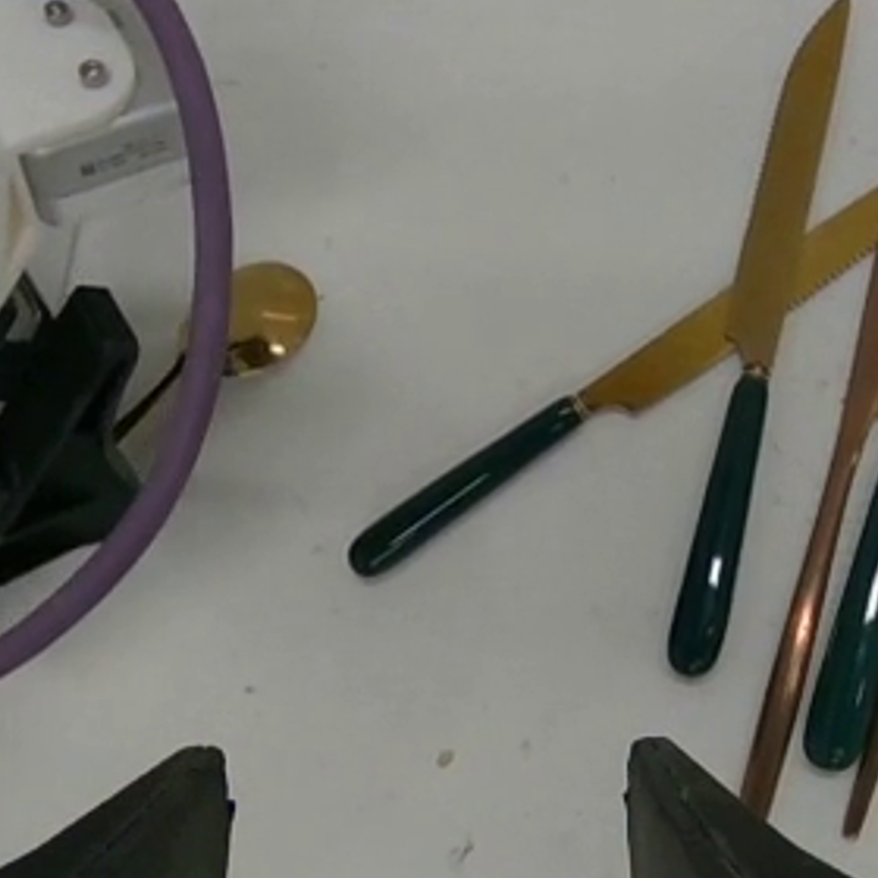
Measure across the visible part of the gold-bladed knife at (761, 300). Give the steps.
Physical size ≈ 19.0 cm
Edges: (686, 672), (818, 20)
Size in pixels = √((818 - 686)² + (672 - 20)²) = 665 px
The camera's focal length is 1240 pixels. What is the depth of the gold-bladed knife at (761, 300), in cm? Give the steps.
Distance from the camera = focal length · physical size / size in pixels = 1240 · 19.0 / 665 = 35.4 cm
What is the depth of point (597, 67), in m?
0.377
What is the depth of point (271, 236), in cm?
41.3
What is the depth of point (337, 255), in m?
0.401
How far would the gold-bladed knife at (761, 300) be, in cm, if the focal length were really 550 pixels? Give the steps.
Distance from the camera = focal length · physical size / size in pixels = 550 · 19.0 / 665 = 15.7 cm
